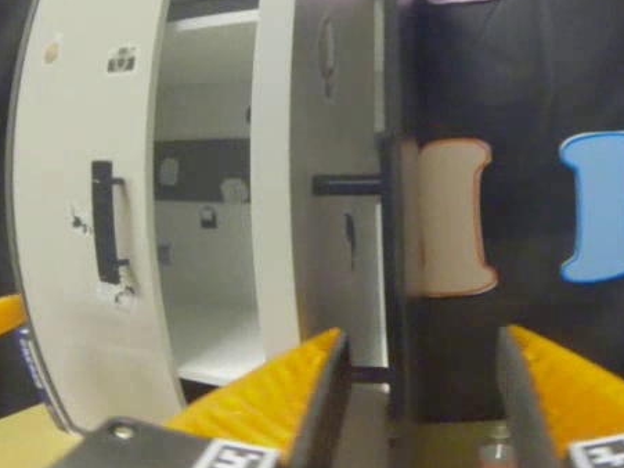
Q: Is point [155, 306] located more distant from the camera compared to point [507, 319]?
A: No
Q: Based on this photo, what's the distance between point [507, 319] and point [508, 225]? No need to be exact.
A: 21 cm
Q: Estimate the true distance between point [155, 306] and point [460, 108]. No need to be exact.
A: 59 cm
